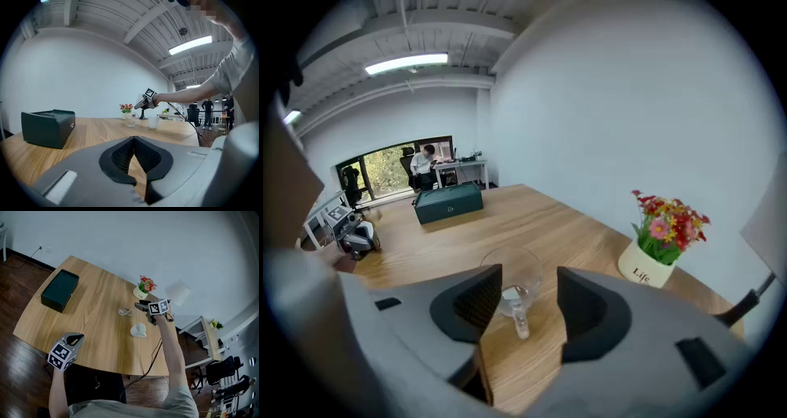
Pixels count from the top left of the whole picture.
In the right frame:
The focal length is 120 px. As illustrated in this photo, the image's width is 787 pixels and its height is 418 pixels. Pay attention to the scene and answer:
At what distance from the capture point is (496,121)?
2.060 metres

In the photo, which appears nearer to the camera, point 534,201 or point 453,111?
point 534,201

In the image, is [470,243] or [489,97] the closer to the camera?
[470,243]

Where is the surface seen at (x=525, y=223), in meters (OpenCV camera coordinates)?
(-0.005, 0.054, 0.402)

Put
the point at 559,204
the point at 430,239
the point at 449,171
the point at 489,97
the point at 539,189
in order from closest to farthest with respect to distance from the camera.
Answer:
the point at 430,239, the point at 559,204, the point at 539,189, the point at 489,97, the point at 449,171

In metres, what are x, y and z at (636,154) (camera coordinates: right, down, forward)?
(0.647, -0.311, 0.545)

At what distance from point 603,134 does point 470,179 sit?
125.78 inches

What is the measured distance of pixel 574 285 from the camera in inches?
2.71

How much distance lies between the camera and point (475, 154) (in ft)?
7.203

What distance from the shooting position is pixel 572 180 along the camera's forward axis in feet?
3.405

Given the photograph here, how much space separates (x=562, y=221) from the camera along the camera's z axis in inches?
16.63

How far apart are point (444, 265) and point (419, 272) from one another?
60 mm

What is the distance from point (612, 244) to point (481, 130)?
128.82 inches

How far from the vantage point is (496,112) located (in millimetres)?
1983

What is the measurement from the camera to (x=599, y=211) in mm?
866

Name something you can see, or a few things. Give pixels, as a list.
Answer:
- glass cup (511, 282)

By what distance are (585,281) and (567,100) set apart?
1262mm

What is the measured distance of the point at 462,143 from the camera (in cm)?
275.9
